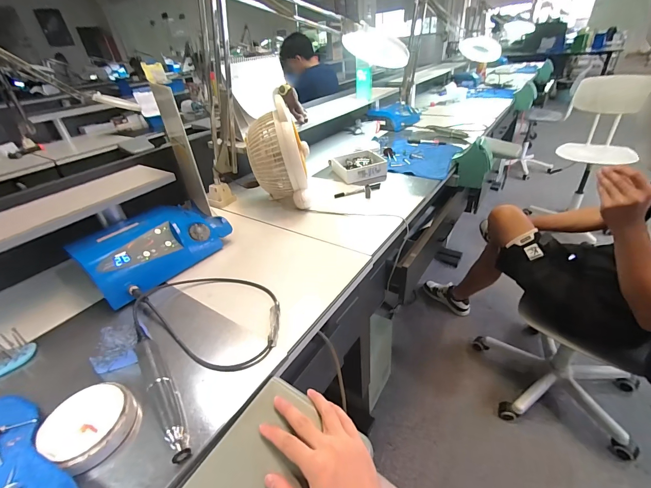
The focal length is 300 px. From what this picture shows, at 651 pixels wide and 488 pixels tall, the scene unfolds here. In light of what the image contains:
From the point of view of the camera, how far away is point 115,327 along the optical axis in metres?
0.447

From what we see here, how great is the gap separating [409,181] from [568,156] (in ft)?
6.235

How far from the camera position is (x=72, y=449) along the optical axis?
32.2cm

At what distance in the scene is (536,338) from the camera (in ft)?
4.610

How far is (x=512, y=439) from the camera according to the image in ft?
3.671

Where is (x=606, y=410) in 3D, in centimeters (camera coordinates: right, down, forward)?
(103.9, 61.3, 112.5)

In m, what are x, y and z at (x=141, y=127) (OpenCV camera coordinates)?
(-1.318, -0.837, 2.189)

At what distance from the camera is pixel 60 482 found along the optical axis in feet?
0.961

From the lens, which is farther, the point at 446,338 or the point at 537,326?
the point at 446,338

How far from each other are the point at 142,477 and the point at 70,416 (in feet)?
0.387

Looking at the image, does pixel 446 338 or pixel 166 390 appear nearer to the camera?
pixel 166 390

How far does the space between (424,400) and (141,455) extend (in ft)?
3.718

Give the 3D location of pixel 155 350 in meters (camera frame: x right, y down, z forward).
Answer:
(-0.226, 0.142, 0.406)

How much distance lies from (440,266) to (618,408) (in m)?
0.950

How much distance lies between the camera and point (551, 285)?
941 millimetres

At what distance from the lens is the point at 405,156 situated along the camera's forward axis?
1.047 metres

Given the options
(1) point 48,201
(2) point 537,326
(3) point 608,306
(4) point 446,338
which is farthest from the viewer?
(4) point 446,338

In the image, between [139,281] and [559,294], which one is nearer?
[139,281]

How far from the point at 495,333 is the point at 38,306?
1.662 metres

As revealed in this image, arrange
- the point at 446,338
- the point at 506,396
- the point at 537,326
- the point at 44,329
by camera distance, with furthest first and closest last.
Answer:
the point at 446,338
the point at 506,396
the point at 537,326
the point at 44,329

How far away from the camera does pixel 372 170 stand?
0.904 meters

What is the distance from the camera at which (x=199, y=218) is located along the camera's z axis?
65.3 cm

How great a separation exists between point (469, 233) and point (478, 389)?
3.456 ft
